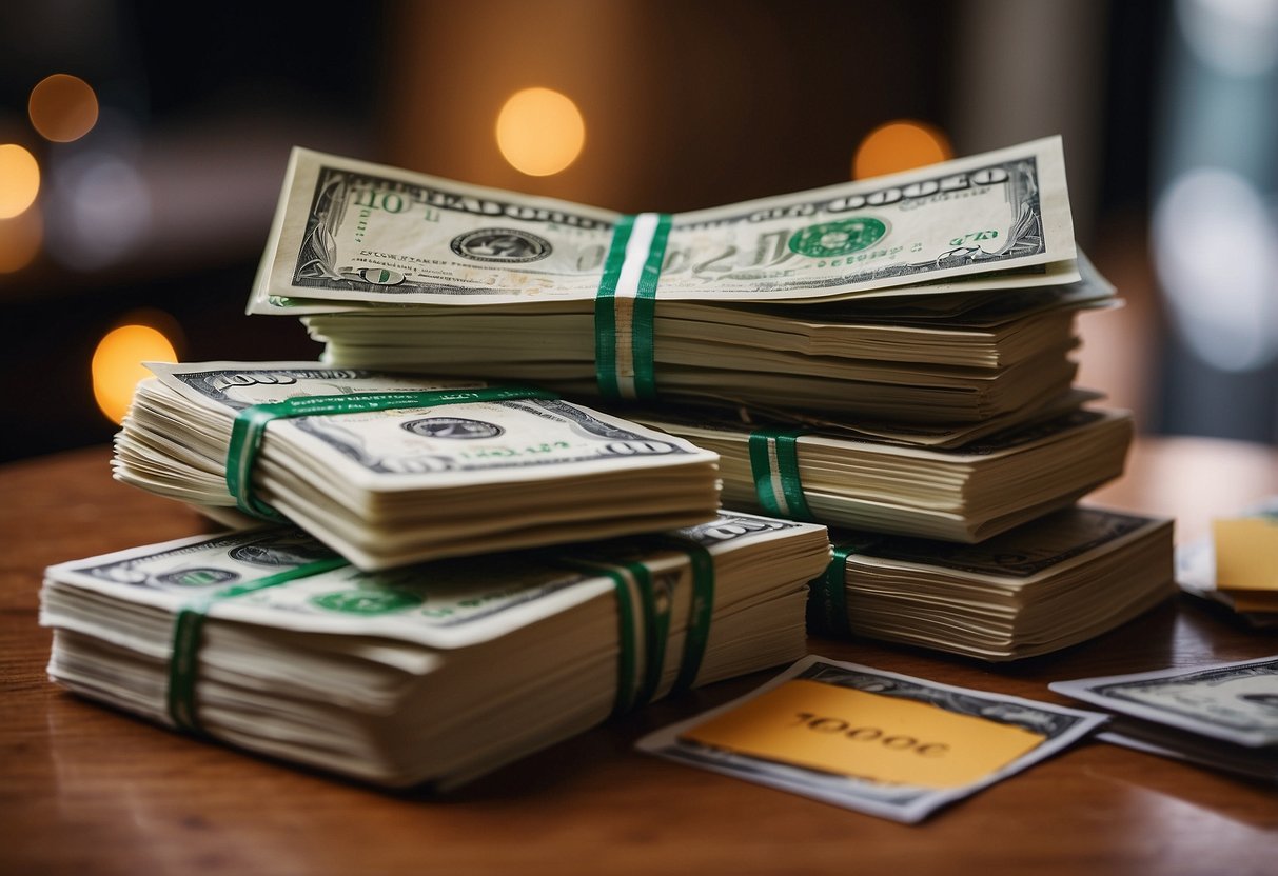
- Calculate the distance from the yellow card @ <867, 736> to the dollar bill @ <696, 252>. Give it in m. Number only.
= 0.124
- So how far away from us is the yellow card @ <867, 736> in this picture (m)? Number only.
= 0.289
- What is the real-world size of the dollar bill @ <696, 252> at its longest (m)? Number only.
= 0.159
